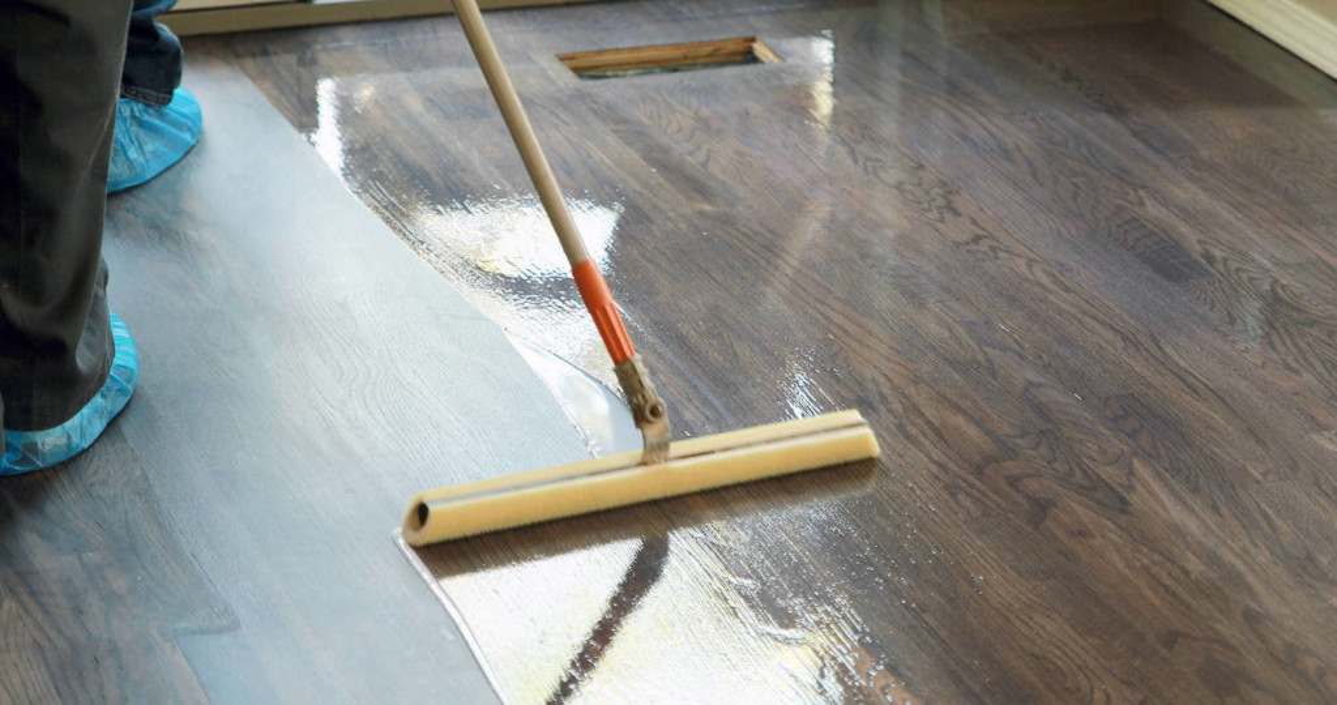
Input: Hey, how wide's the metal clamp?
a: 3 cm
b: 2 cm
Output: a: 3 cm
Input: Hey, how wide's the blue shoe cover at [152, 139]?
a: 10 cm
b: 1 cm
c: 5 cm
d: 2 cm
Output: a: 10 cm
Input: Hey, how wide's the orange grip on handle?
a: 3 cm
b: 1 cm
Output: a: 3 cm
